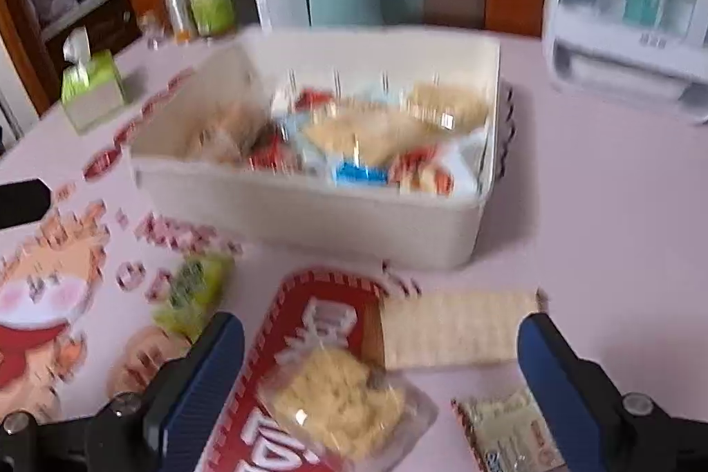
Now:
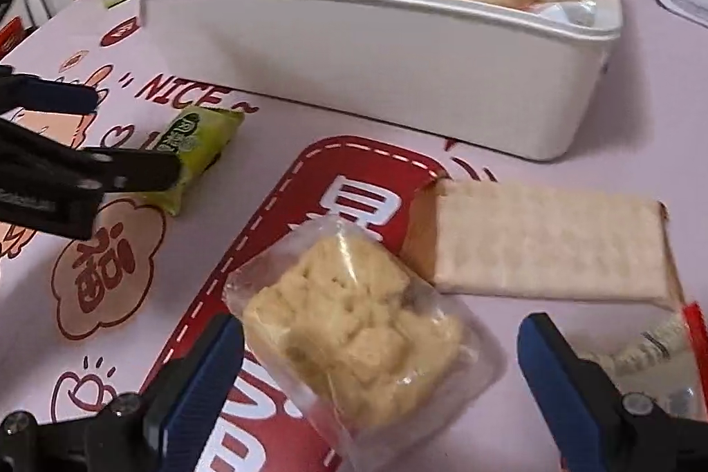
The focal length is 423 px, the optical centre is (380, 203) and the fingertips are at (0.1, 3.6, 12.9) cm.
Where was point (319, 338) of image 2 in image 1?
[322, 414]
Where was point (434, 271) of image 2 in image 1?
[384, 361]
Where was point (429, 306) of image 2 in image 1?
[383, 385]
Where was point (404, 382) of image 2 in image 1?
[376, 431]
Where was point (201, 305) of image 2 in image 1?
[238, 403]
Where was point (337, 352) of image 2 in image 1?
[334, 421]
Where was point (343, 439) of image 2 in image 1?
[346, 468]
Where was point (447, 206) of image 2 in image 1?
[387, 316]
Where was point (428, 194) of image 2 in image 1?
[374, 309]
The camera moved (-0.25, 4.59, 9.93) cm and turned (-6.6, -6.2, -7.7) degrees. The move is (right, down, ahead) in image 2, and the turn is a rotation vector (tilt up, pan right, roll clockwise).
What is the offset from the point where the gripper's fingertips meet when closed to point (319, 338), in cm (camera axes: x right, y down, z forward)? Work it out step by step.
Same point in image 1: (322, 414)
Lens distortion: too large to triangulate
Estimated depth ≈ 13.6 cm
Right of the camera ≈ -2.1 cm
Down from the camera ≈ 4.5 cm
Offset = (right, down, depth) − fingertips = (-2.1, 4.5, 13.6) − (0.1, 3.6, 12.9) = (-2.2, 0.9, 0.7) cm
If I closed now, would that point be between the fingertips? maybe
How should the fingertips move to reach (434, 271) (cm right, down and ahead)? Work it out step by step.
Same point in image 1: (384, 361)
Lens distortion: too large to triangulate
Estimated depth ≈ 17.1 cm
Right of the camera = (x − centre x) × depth ÷ focal length = (434 − 380) × 17.1 ÷ 423 = 2.2 cm
Down from the camera = (y − centre y) × depth ÷ focal length = (271 − 203) × 17.1 ÷ 423 = 2.7 cm
Offset = (right, down, depth) − fingertips = (2.2, 2.7, 17.1) − (0.1, 3.6, 12.9) = (2.1, -0.9, 4.2) cm
If I closed now, would that point be between the fingertips? no
